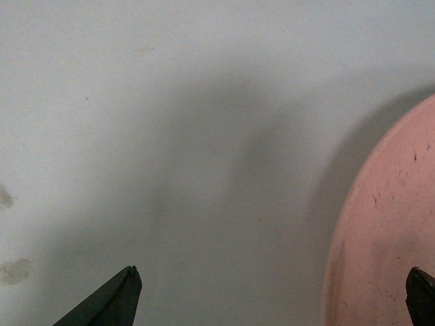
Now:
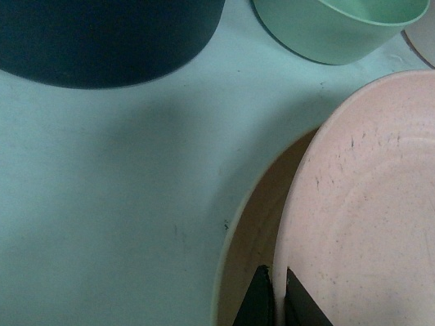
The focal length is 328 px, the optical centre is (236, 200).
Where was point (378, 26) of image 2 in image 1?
out of view
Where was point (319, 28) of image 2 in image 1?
out of view
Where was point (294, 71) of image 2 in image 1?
out of view
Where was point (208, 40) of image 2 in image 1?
out of view
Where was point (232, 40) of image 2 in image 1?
out of view
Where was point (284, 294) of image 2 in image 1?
on the gripper
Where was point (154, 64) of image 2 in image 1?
out of view
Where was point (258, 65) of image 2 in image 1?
out of view
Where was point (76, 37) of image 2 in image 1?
out of view
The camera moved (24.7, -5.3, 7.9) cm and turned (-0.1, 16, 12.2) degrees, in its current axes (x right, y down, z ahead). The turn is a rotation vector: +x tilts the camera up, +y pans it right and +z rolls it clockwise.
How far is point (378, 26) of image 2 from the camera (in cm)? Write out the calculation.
Same point in image 1: out of view, so can't triangulate
Depth by eye ≈ 18.7 cm
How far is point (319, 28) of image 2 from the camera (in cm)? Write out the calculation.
Same point in image 1: out of view, so can't triangulate
Depth by eye ≈ 19.3 cm
